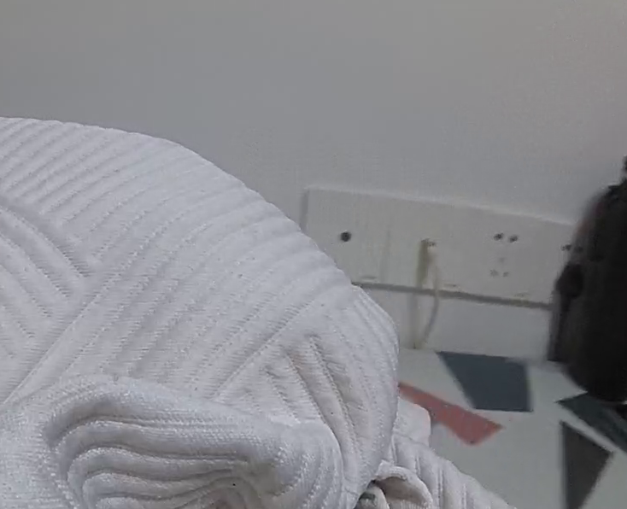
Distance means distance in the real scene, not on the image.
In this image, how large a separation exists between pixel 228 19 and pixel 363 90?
0.464 ft

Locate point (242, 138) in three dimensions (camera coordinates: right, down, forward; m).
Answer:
(-0.064, -0.111, 0.603)

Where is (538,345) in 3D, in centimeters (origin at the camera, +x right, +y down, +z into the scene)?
(25.7, 9.2, 69.4)

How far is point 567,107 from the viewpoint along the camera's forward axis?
621 millimetres

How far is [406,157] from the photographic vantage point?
62.7cm

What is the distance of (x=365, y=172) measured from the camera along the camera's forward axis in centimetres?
62.6

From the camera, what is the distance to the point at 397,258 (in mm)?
648

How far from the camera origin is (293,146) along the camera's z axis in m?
0.610

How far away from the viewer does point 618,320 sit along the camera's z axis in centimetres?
60.5

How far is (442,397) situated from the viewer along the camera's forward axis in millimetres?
568

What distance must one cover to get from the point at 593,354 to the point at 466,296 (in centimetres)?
15.0

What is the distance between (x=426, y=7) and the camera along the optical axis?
23.08 inches

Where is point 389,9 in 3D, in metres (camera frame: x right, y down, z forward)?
(0.080, -0.236, 0.584)

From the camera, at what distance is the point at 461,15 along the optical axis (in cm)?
59.2

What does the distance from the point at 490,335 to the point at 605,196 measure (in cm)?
19.8

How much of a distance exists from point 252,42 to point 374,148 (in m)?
0.152

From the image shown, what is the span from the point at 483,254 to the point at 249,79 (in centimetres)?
29.2

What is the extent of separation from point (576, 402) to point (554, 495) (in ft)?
0.594
